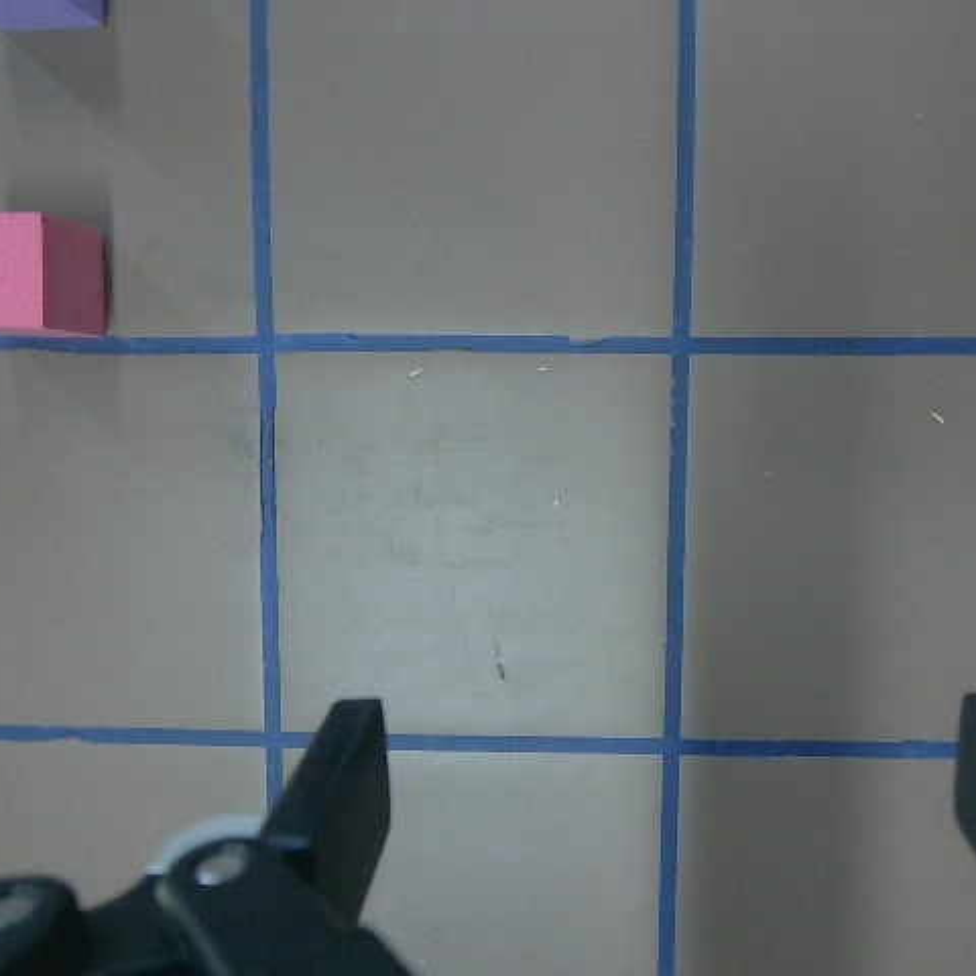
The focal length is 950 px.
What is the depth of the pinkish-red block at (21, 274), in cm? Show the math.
Real size ≈ 6.0 cm
Endpoints: (21, 212), (21, 330)
Size in the image = 330 - 212 = 118 px
Depth = focal length · real size / size in the image = 950 · 6.0 / 118 = 48.3 cm
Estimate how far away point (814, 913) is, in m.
0.57
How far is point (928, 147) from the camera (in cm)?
52.6
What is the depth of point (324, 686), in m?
0.57
